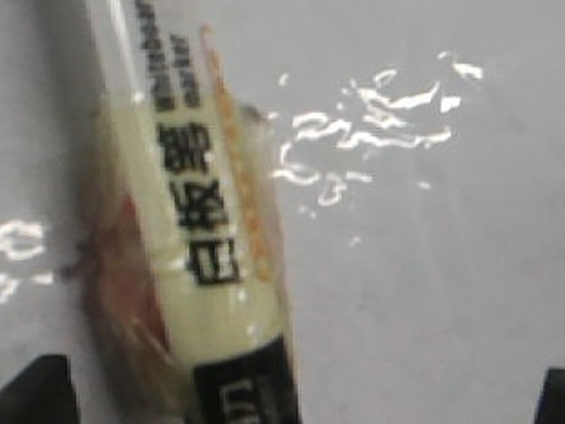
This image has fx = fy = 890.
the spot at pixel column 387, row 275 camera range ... 0.172 metres
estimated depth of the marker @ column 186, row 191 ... 0.116 metres
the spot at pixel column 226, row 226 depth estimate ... 0.117 metres
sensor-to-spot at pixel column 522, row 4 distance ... 0.198 metres
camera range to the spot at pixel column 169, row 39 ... 0.116 metres
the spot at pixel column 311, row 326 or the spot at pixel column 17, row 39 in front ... The spot at pixel column 17, row 39
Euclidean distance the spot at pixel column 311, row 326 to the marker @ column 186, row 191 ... 0.053 metres
